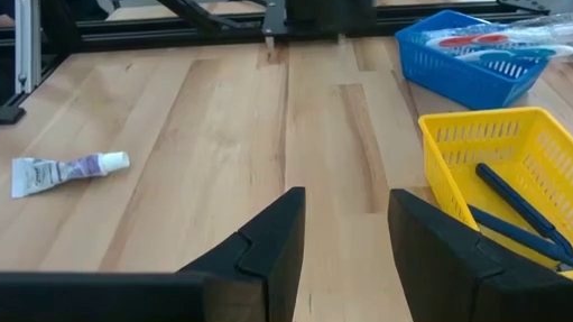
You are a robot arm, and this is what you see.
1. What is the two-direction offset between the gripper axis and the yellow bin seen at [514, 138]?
Right by 6.4 inches; down by 2.3 inches
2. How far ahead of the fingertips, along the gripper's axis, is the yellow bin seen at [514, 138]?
8.2 inches
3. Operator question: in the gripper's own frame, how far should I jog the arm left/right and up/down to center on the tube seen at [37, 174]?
Left by 10.5 inches; down by 3.5 inches
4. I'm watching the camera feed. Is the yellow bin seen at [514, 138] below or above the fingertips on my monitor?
Above
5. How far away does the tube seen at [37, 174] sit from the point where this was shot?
12.8 inches
